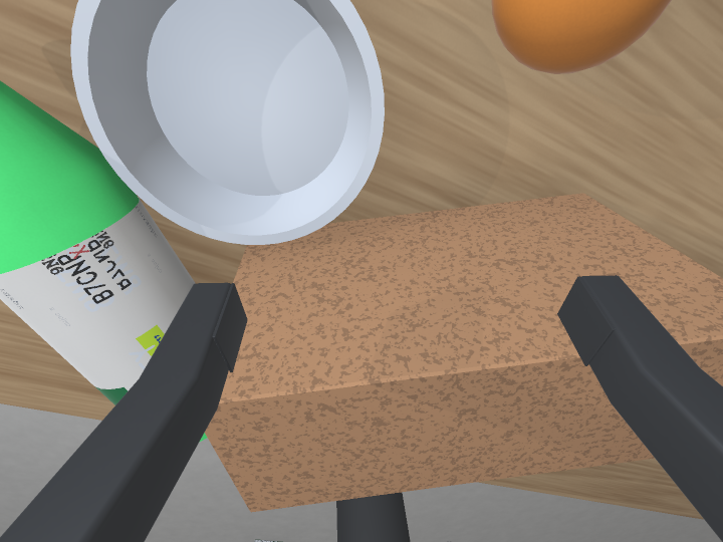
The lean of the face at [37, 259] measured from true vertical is 69 deg.
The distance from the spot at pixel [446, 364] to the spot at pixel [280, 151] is 12.1 centimetres.
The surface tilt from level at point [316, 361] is 90 deg.
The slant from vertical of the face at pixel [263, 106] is 90 deg.
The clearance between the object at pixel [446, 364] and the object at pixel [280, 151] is 0.9 centimetres.
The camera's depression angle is 56 deg.
